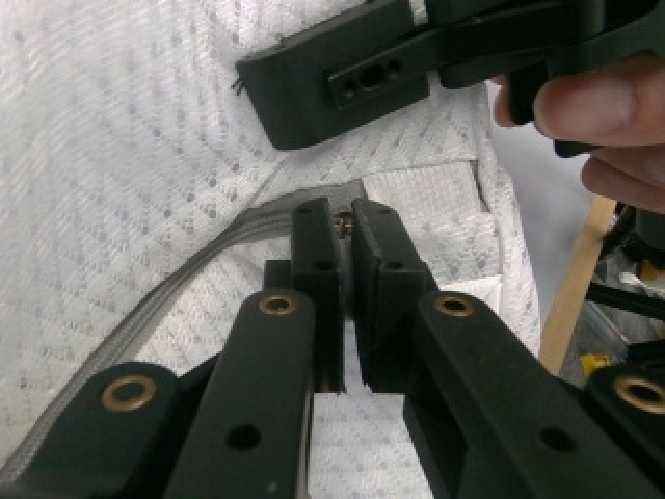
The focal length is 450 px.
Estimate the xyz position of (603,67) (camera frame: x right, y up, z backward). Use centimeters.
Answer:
(5.7, 3.9, -9.8)

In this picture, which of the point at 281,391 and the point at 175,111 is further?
the point at 175,111

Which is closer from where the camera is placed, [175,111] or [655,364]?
[175,111]

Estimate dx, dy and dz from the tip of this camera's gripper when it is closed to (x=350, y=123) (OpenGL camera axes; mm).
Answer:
(0, 31, 7)

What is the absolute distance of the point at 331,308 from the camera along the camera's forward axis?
8.4 centimetres

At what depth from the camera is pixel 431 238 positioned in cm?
13.1

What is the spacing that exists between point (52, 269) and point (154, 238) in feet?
0.08

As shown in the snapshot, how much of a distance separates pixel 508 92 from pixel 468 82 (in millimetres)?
40

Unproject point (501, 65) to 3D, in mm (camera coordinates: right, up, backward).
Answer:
(36, 40, -99)

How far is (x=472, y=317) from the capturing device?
74 millimetres

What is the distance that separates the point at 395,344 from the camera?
3.34 inches

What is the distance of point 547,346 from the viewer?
0.20 metres

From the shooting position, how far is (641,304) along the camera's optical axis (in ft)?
4.24

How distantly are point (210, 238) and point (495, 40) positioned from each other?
82 mm

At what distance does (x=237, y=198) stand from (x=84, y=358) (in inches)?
2.19

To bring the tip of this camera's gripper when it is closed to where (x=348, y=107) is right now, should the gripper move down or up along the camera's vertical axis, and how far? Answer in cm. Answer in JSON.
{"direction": "up", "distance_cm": 3.4}

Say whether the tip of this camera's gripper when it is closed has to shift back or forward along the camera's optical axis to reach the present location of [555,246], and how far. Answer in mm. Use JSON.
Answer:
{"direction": "forward", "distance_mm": 112}

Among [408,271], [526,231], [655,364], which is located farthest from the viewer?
[655,364]

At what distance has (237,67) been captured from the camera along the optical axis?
0.338ft

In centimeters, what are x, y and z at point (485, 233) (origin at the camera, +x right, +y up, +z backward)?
(4.3, 0.4, -13.1)

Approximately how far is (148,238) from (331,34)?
0.225 feet

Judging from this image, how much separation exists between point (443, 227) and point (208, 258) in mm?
66

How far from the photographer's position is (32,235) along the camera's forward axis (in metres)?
0.11

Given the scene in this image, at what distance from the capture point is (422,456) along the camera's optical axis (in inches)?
3.02

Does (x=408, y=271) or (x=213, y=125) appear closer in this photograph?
(x=408, y=271)

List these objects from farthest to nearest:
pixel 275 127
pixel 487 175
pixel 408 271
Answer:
1. pixel 487 175
2. pixel 275 127
3. pixel 408 271

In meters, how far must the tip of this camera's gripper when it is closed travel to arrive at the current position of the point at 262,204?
0.03
